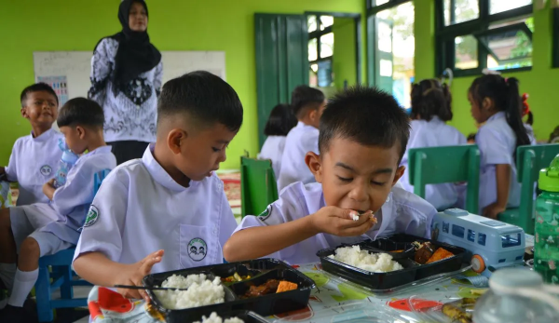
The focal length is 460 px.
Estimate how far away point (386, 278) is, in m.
0.938
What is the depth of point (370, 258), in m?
0.956
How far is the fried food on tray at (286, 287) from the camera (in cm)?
79.3
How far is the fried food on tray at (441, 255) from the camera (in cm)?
98.9
